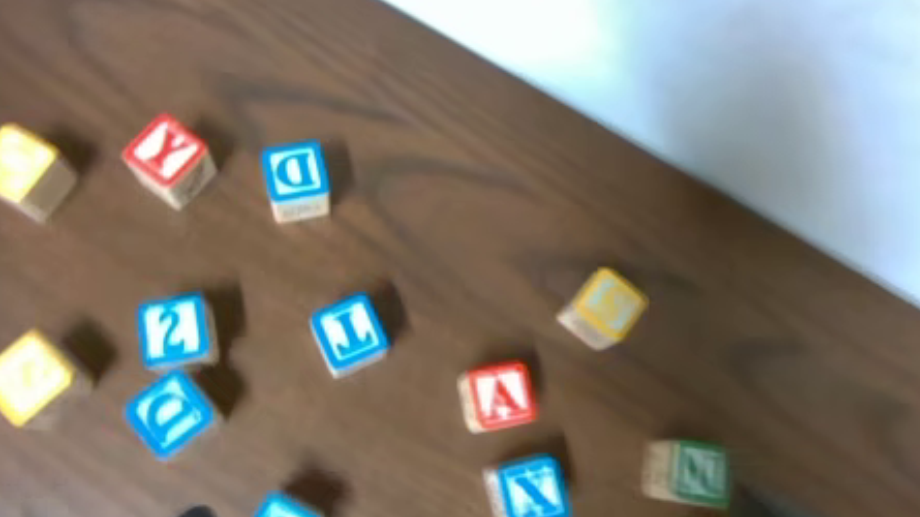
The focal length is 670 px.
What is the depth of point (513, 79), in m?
0.413
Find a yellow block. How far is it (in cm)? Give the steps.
Location: (25, 377)
Opposite edges: (2, 351), (50, 403)
Size in pixels = √((50 - 2)² + (403 - 351)²) = 71 px
Physical size ≈ 3.3 cm
Depth = focal length · physical size / size in pixels = 670 · 3.3 / 71 = 31.1 cm
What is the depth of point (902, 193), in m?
0.349
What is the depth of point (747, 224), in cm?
41.6
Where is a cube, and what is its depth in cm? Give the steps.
Location: (17, 168)
Opposite edges: (4, 199), (45, 141)
Size in pixels = √((45 - 4)² + (199 - 141)²) = 71 px
Physical size ≈ 3.4 cm
Depth = focal length · physical size / size in pixels = 670 · 3.4 / 71 = 32.1 cm
